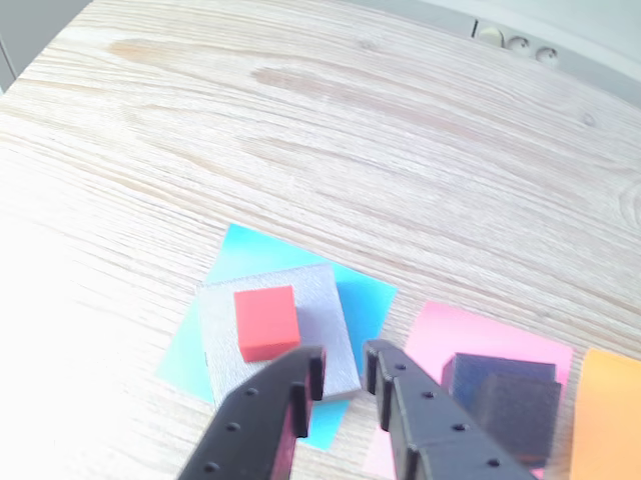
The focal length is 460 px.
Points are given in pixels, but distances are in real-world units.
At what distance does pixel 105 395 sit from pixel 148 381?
0.036 metres

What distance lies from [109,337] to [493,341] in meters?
0.273

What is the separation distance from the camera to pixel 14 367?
0.280 meters

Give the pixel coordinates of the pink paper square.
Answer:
(441, 330)

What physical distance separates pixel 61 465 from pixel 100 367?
86 millimetres

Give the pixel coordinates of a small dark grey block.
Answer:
[516,404]

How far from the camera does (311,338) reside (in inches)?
10.47

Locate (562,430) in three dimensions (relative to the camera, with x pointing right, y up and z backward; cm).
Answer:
(18.0, -14.6, -25.8)

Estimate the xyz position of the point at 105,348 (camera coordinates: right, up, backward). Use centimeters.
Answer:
(-14.7, -8.7, -29.2)

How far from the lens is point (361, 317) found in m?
0.305

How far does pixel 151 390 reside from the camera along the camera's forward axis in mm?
279

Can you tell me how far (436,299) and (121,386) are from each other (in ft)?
0.756

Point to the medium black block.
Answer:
[472,368]

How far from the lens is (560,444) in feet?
0.835

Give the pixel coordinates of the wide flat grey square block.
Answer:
(325, 324)

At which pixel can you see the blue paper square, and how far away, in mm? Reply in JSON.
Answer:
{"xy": [363, 297], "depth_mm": 313}

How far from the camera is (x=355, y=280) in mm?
319

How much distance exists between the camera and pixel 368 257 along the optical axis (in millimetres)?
333

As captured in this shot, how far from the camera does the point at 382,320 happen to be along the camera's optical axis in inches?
12.00
